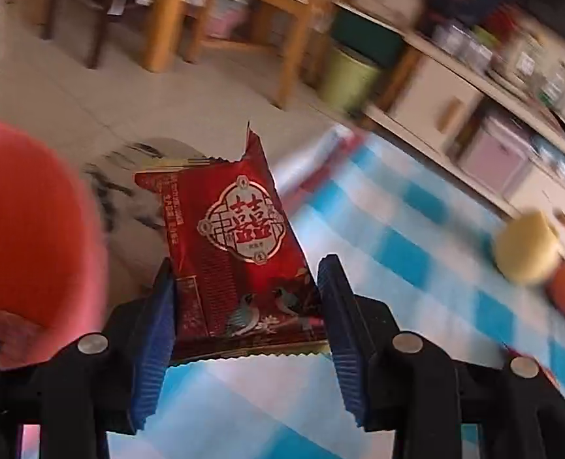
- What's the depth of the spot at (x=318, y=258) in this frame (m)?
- Approximately 0.307 m.
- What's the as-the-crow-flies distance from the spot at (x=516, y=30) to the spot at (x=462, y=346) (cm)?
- My estimate is 140.8 cm.
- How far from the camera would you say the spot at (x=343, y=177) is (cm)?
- Depth: 39.5 cm.
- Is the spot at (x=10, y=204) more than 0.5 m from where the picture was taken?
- no
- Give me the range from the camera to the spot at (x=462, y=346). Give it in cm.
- I'd say 29.9 cm.
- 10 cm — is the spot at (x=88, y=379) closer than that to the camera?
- yes
